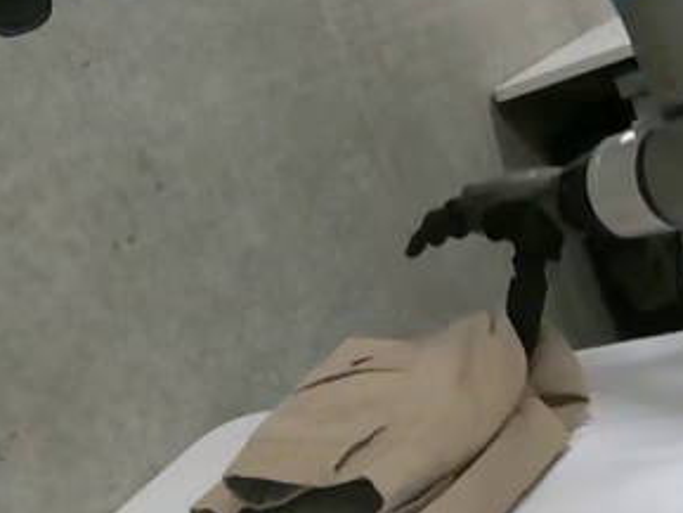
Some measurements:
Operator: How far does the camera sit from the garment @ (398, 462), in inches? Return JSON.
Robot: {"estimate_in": 21.1}
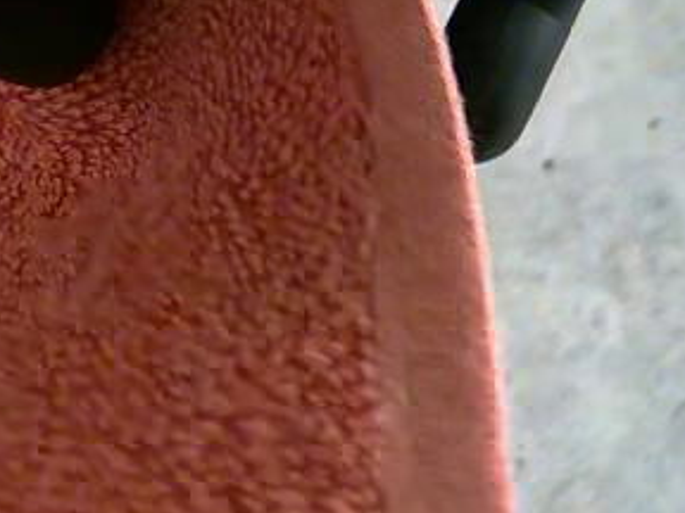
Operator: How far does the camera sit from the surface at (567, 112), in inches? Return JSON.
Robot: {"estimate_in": 30.2}
